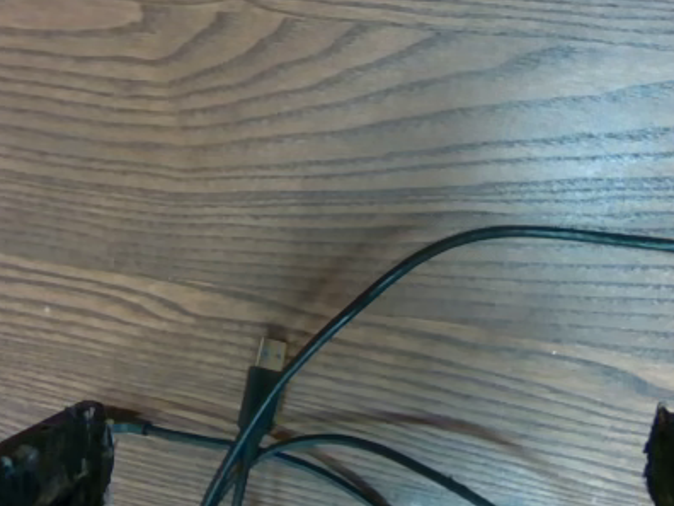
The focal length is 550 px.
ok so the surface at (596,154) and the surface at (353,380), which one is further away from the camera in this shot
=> The surface at (353,380)
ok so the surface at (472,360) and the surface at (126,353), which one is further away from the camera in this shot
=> The surface at (126,353)
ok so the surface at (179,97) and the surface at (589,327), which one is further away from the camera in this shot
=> The surface at (179,97)
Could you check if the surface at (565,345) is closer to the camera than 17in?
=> Yes
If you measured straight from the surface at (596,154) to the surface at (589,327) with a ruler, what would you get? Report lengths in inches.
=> 2.8in
